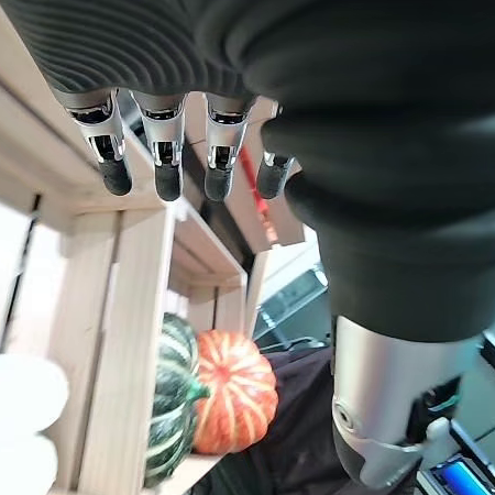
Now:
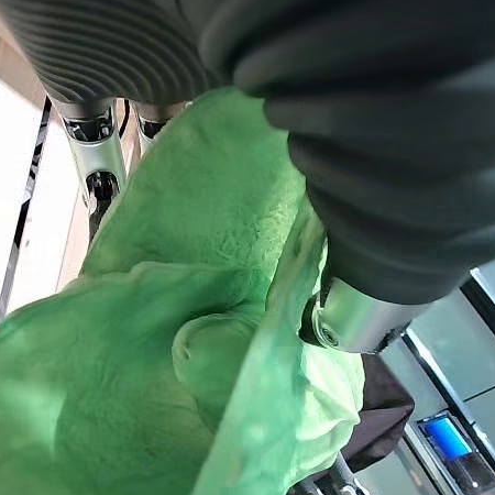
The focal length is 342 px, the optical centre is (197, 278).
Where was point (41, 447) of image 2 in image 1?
out of view
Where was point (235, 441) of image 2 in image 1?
out of view
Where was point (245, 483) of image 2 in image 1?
out of view
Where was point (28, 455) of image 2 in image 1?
out of view
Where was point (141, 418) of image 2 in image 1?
out of view
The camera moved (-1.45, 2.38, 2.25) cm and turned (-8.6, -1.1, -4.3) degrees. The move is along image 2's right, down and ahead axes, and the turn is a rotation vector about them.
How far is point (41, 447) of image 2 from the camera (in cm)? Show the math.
In image 1: out of view, so can't triangulate
Depth by eye ≈ 10.6 cm
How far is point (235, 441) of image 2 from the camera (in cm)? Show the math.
In image 1: out of view, so can't triangulate
Depth by eye ≈ 9.3 cm
